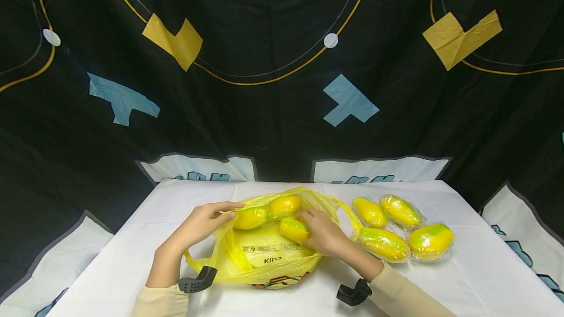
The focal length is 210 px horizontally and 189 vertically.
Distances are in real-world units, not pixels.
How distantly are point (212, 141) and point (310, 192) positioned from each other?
308 mm

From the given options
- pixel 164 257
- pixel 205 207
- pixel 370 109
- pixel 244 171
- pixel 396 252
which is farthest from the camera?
pixel 244 171

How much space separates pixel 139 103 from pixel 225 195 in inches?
14.22

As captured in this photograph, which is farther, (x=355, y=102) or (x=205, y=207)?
(x=355, y=102)

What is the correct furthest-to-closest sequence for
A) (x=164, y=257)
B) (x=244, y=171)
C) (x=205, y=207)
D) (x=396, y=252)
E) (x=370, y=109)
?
(x=244, y=171) → (x=370, y=109) → (x=396, y=252) → (x=205, y=207) → (x=164, y=257)

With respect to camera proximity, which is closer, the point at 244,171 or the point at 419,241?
the point at 419,241

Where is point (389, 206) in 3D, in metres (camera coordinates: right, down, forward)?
(0.268, 0.143, 0.567)

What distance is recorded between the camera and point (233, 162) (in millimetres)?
675

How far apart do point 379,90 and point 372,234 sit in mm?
374

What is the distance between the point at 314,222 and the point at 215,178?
1.385ft

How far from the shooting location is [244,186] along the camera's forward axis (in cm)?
72.6

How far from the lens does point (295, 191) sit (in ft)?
1.600

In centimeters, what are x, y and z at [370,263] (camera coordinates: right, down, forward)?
(14.3, 20.4, 37.2)

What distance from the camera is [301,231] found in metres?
0.499

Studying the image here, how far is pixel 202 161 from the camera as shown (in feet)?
2.210

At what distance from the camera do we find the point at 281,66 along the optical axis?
17.78 inches

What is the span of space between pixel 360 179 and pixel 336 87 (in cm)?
38.1

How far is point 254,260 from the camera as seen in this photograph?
493 millimetres

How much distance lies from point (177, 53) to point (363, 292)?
64.8 centimetres

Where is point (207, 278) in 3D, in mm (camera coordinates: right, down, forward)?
(-136, 228, 363)

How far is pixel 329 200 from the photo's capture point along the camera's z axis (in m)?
0.492

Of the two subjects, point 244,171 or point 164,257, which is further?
point 244,171

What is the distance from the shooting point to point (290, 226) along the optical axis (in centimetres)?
51.3
